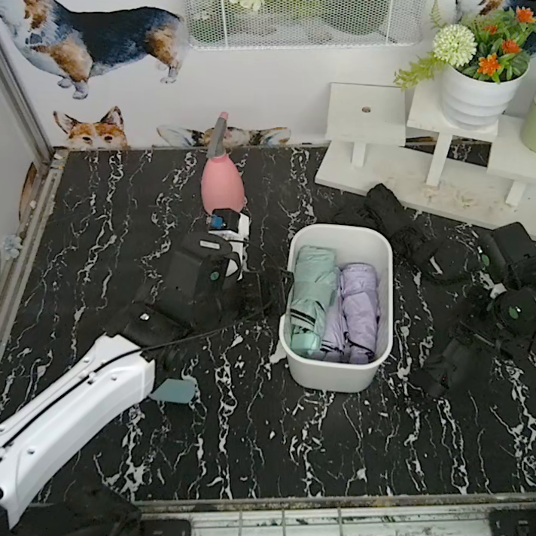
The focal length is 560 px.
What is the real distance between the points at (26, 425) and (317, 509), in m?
0.497
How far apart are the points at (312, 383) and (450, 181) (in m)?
0.518
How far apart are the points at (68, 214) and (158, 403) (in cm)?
44.9
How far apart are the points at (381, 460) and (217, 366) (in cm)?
29.2
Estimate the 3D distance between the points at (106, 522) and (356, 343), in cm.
42.8
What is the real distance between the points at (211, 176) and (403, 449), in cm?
57.0
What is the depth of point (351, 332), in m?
0.908
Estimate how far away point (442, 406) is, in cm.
87.8
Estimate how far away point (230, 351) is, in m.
0.942
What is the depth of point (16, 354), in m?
0.940
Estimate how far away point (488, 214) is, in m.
1.110
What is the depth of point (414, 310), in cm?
99.0
